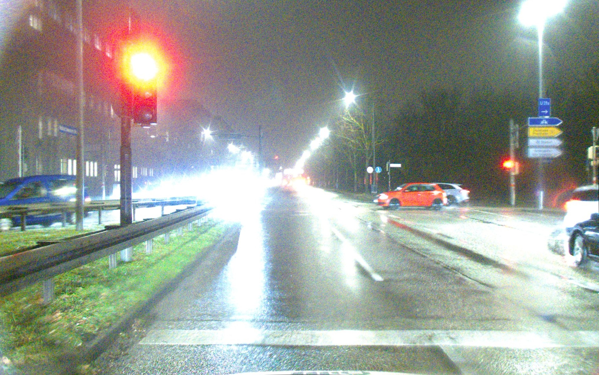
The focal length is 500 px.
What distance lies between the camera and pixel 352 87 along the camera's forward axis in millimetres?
58915

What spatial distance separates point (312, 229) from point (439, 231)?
13.5ft

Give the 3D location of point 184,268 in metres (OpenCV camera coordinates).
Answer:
(-1.96, 1.31, 8.23)

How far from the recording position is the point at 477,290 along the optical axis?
7.57m

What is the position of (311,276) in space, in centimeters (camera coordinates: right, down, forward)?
(13, 150, 862)

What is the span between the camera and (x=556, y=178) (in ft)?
161

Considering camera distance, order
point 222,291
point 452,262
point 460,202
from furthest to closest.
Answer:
point 460,202, point 452,262, point 222,291

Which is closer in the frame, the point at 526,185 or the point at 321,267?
the point at 321,267

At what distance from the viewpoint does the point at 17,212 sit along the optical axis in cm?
1309

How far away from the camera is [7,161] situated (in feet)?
120

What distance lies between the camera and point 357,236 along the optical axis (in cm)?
1480

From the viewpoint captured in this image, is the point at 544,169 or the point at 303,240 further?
the point at 544,169

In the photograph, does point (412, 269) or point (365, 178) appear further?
point (365, 178)

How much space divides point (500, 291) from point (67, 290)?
593 centimetres

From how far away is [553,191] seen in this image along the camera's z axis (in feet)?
152

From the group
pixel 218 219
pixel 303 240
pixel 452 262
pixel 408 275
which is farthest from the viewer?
pixel 218 219

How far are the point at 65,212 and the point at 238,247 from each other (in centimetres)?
572

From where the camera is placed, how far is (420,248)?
12245 millimetres

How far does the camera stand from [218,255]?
1079 centimetres

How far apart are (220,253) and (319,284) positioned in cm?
381

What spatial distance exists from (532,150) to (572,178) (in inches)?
1046

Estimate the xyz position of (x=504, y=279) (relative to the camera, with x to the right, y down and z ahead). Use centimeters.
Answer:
(334, 150, 840)

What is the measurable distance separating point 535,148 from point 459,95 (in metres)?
45.1
